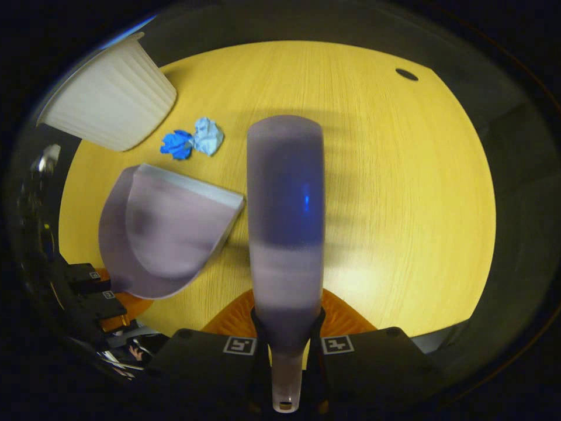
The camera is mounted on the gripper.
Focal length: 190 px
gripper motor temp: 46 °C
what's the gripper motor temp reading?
46 °C
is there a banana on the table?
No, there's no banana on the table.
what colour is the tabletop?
yellow, light wood look
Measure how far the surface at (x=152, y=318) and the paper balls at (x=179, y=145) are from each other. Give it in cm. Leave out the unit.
29.9
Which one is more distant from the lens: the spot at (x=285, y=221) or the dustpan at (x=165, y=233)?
dustpan
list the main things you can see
tabletop, white bin, crumpled paper balls, dustpan, long purple-grey object, gripper fingers
